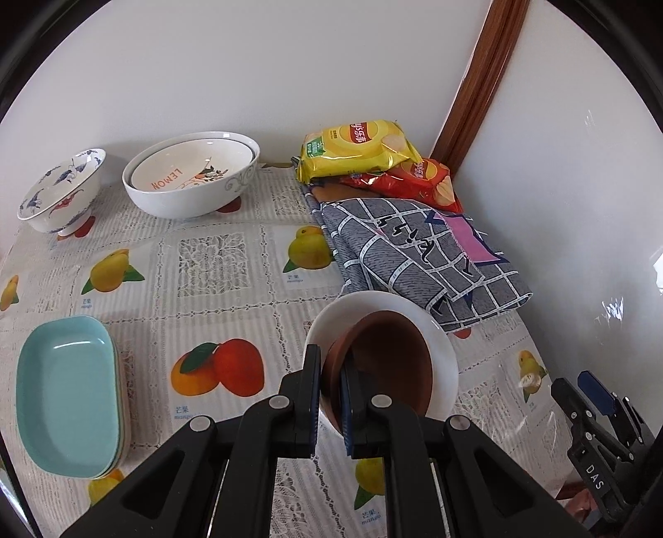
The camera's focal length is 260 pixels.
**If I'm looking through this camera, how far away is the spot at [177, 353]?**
197 mm

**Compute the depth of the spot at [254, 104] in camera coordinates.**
339 mm

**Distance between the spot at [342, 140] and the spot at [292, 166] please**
118 mm

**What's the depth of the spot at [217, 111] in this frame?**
325 mm

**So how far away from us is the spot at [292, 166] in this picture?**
427 mm

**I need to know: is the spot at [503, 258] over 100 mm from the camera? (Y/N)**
Y

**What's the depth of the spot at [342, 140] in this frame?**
349 mm

